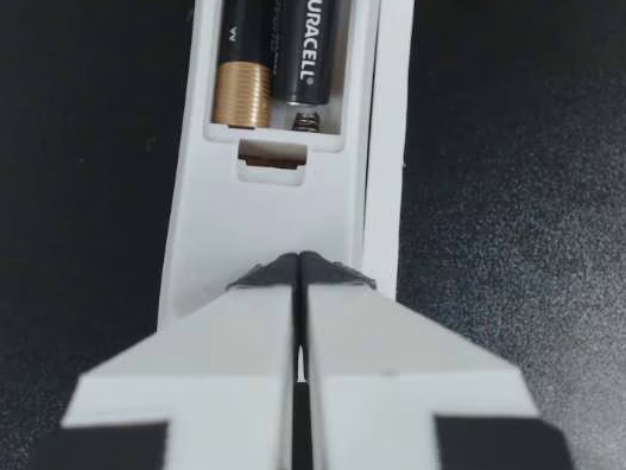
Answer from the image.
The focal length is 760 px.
- Camera distance of the small spring at (305, 120)?
- Roughly 18.3 centimetres.
- Has the spot at (545, 11) got more than 10 centimetres of space between it and the camera? (Y/N)
- Y.
- From the spot at (400, 217), how far is the small spring at (305, 120)?
- Roughly 3.9 centimetres.
- how far is the spot at (12, 279) from the spot at (555, 30) in real life
- Roughly 16.1 centimetres.
- Quick check: how far is the spot at (480, 235) from the spot at (545, 11)?
- Roughly 6.5 centimetres.
- Can you tell how far the spot at (555, 30) is from the camera?
- Roughly 20.8 centimetres.
- From this vantage point, how far off is the spot at (12, 279)?
- Roughly 19.8 centimetres.
- Is the spot at (40, 186) more distant from the camera than 9 centimetres? (Y/N)
- Y.
